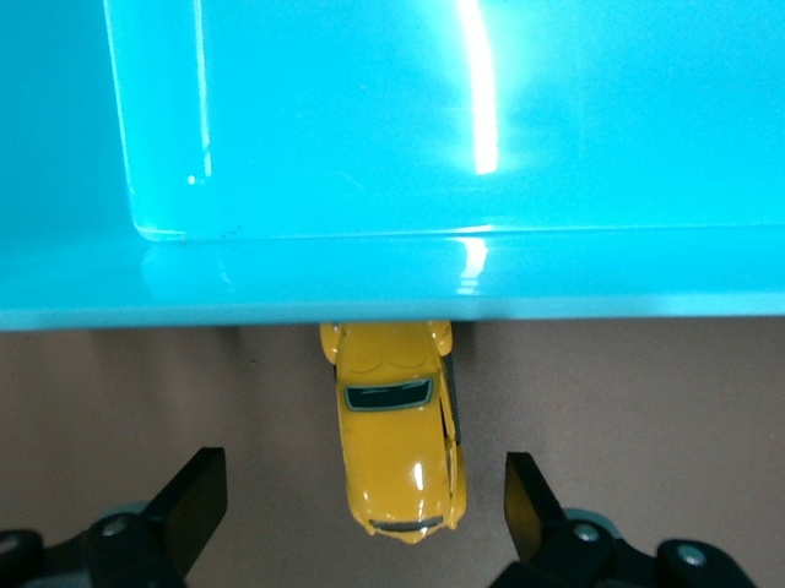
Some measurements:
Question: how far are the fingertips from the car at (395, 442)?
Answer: 0.7 inches

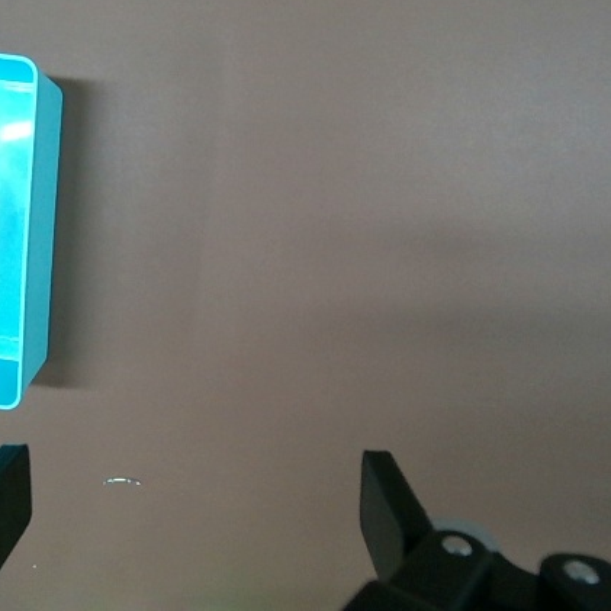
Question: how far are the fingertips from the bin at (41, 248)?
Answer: 17.3 inches

